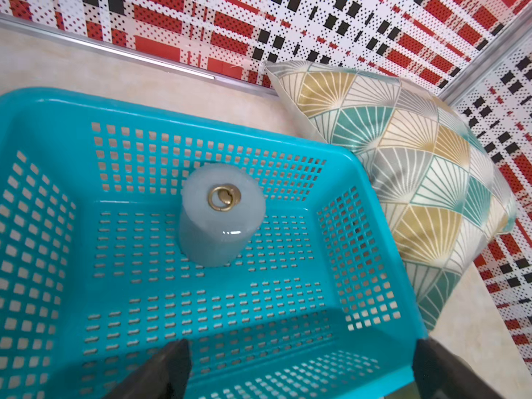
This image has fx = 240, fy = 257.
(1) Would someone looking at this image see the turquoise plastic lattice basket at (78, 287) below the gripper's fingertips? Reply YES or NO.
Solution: NO.
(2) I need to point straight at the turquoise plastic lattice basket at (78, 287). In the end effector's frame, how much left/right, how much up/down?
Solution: Left: 20.2 cm, down: 6.8 cm.
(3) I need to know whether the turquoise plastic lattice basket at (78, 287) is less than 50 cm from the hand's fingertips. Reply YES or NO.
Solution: YES.
